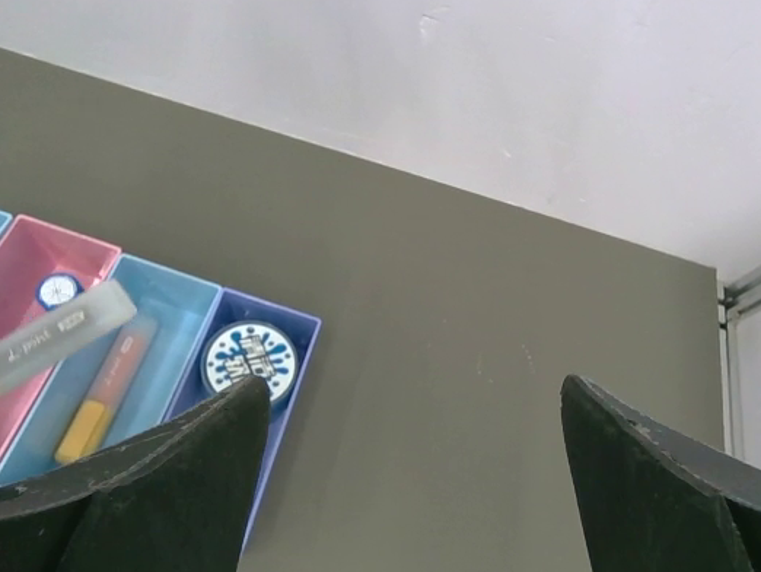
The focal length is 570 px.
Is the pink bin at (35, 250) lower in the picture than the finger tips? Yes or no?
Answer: No.
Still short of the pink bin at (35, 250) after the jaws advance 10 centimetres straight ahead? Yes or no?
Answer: Yes.
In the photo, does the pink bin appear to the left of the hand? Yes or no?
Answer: Yes.
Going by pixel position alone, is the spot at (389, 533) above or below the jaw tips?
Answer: Below.
